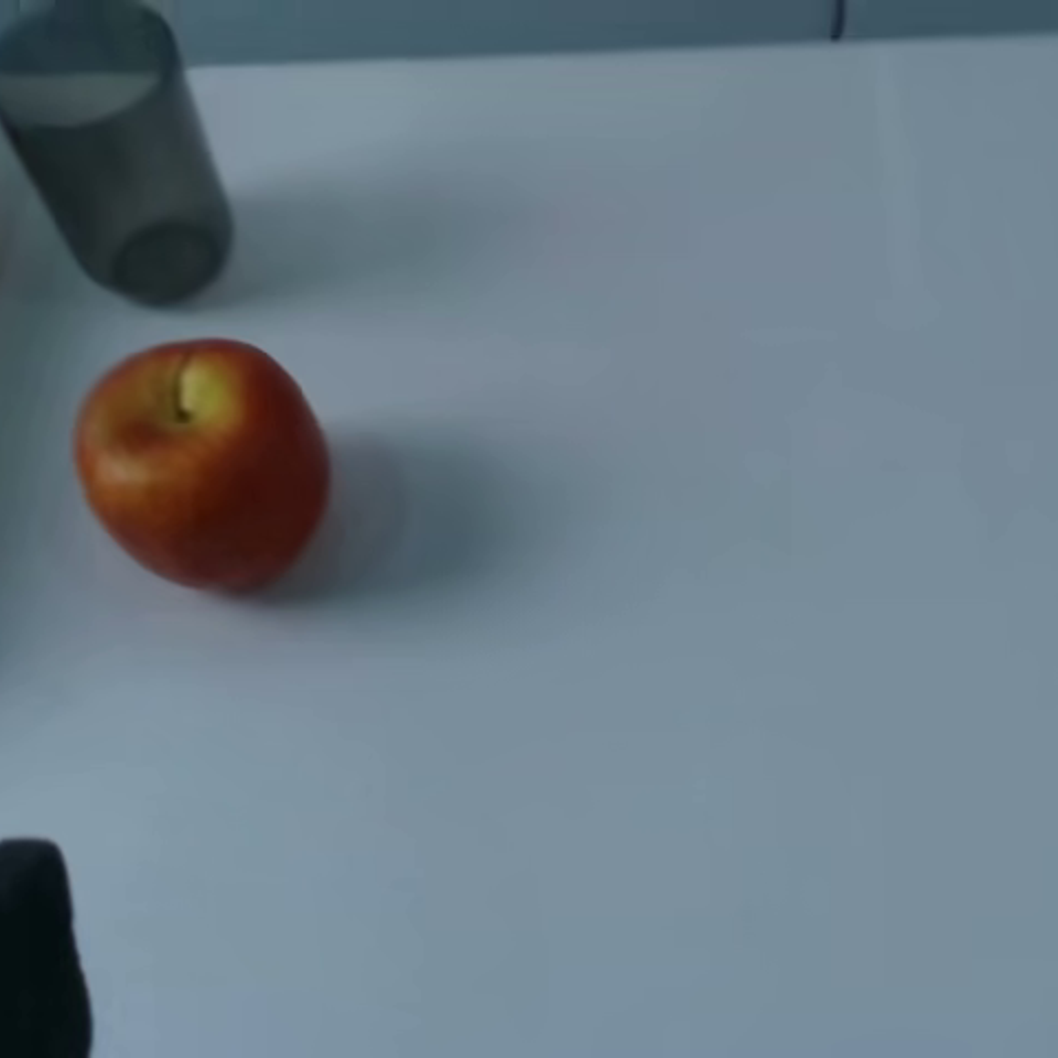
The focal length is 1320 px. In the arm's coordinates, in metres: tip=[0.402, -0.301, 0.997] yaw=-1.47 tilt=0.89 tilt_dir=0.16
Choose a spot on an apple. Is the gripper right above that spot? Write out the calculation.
Apple: at (199, 439)
Spot straight below the gripper: below the image
Error right in the image ≈ -0.125 m
Error up in the image ≈ 0.192 m
Image right, in the arm's axes = (cos(yaw), sin(yaw)) = (cos(-1.47), sin(-1.47)) = (0.101, -0.995)
Image up, in the arm's axes = (-sin(yaw), cos(yaw)) = (0.995, 0.101)
Move = error right × image right + error up × image up = -0.125 × (0.101, -0.995) + 0.192 × (0.995, 0.101) = (0.178, 0.144) m
Target = tip + move = (0.402, -0.301) + (0.178, 0.144) = (0.580, -0.157) m
Distance to move = √(0.178² + 0.144²) = 0.229 m
Lined up (within 0.02 m)? 0.229 ≥ 0.02, so no
